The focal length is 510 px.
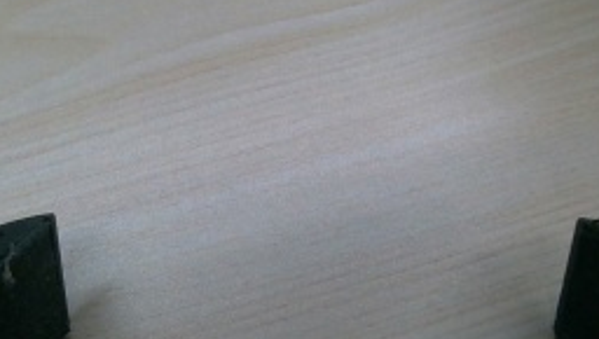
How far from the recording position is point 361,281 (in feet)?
0.324

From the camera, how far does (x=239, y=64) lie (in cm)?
12.6

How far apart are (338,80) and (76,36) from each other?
0.068 m

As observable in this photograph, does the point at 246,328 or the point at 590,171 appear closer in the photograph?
the point at 246,328

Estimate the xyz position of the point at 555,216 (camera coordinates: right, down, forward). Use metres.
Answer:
(0.053, 0.010, 0.108)

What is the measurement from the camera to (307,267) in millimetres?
100

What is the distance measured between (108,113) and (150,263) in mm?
40

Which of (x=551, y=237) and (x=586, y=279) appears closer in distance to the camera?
(x=586, y=279)

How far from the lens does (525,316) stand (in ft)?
0.317

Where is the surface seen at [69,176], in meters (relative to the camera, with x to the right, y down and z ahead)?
(-0.050, 0.002, 0.108)

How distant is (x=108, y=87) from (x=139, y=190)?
0.030m

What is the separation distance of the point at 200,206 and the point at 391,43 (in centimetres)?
6.4

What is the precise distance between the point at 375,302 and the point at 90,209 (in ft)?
0.202

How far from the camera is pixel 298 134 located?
0.116m

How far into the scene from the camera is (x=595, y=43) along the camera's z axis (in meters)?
0.135

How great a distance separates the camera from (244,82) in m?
0.123

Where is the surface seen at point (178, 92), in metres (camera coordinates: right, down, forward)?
(-0.029, -0.018, 0.121)

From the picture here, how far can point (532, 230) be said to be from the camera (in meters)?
0.106

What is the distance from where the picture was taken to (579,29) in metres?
0.137

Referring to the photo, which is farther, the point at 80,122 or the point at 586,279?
the point at 80,122

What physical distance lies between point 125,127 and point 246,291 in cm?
4.8
